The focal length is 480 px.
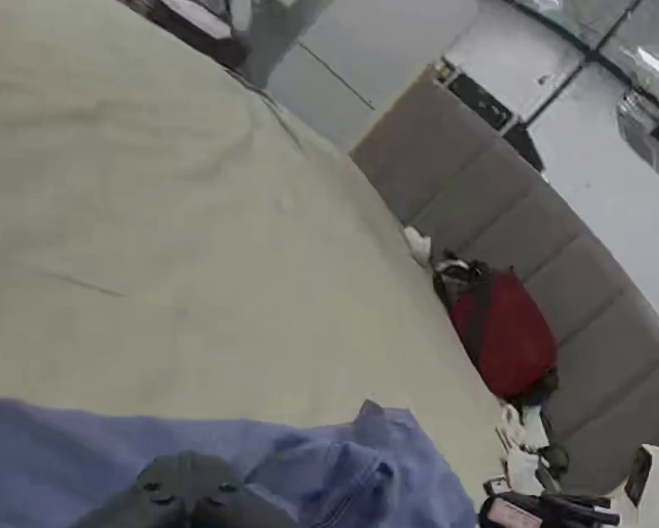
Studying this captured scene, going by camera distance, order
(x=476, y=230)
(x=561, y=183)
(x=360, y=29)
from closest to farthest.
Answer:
(x=476, y=230) → (x=360, y=29) → (x=561, y=183)

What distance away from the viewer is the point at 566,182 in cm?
616.6

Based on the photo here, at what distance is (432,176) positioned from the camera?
1.239 meters

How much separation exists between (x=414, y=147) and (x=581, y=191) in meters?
5.743

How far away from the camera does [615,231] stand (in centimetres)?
564.6

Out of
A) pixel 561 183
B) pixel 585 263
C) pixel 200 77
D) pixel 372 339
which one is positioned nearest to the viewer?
pixel 372 339

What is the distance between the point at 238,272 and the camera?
415 millimetres

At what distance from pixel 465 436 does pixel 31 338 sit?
56.8cm

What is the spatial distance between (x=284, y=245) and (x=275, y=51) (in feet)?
10.123

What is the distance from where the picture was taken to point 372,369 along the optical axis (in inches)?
20.03

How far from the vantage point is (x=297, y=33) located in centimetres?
311.5

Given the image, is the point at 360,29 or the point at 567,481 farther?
the point at 360,29

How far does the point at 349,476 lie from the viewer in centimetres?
24.8

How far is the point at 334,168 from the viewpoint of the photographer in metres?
1.114

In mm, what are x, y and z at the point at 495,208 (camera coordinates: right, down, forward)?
(403, -127, 1123)

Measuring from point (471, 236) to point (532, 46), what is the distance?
280.49 inches

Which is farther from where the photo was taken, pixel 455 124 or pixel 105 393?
pixel 455 124

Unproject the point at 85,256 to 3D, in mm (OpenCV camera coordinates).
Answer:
(-149, -4, 268)

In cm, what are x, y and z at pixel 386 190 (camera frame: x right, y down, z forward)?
(15.9, -19.8, 131.1)

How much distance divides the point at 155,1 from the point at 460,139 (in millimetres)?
2304

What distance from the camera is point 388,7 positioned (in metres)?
3.119

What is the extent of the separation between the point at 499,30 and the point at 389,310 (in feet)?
26.392

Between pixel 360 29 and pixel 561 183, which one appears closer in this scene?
pixel 360 29
